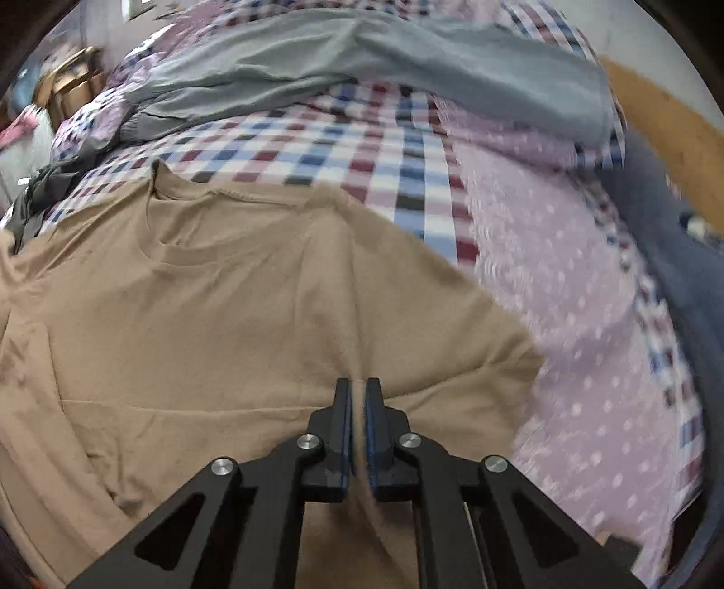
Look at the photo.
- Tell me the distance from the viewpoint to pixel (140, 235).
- about 17 cm
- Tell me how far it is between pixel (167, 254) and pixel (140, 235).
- about 5 cm
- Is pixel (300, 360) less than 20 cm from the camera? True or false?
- true
